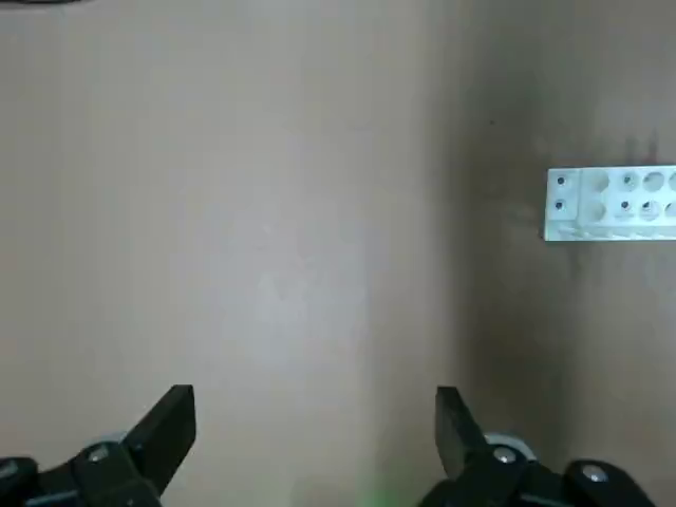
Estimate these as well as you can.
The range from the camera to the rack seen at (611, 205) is 20 in.
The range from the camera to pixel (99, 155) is 24 in.
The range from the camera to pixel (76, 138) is 23 in.
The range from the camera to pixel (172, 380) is 26 in.
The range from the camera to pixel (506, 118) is 22 in.
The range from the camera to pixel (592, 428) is 25 in.
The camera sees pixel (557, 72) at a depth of 21 in.
